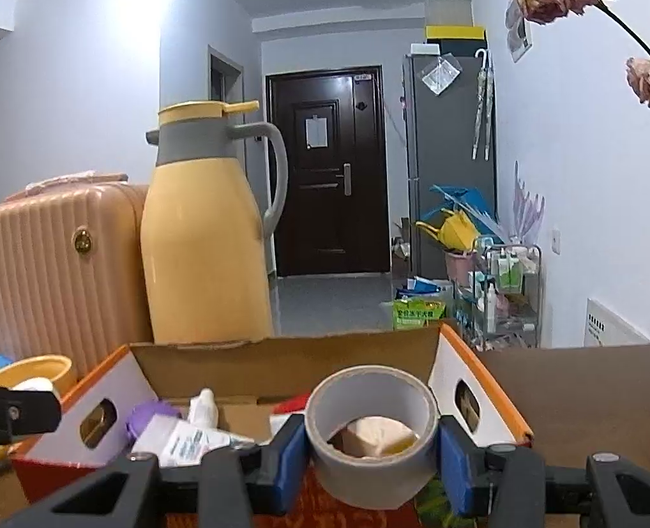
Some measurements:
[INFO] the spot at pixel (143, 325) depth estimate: 20.3 in
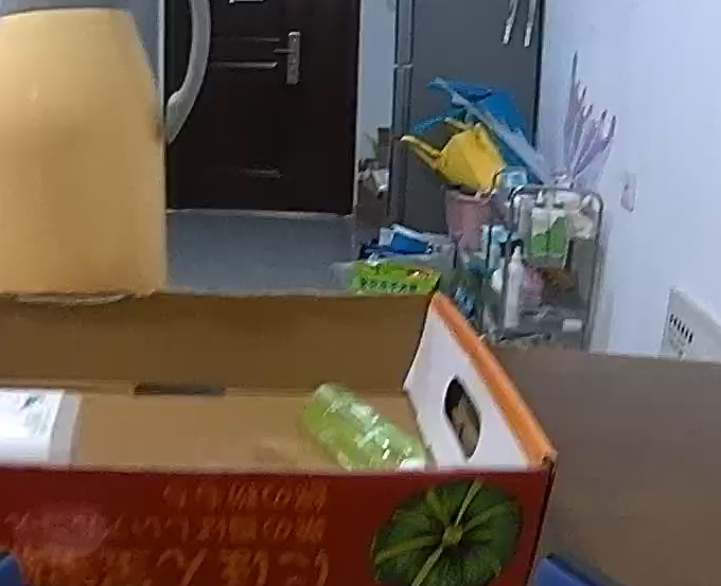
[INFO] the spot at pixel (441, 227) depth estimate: 123.1 in
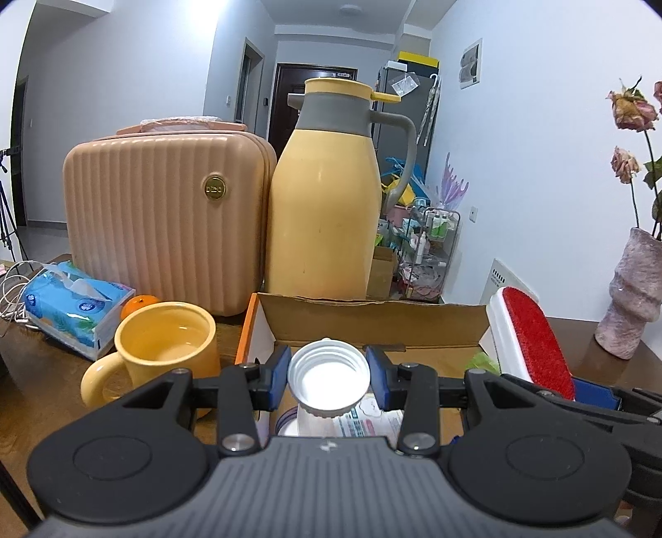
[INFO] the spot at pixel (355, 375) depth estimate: 5.4 in
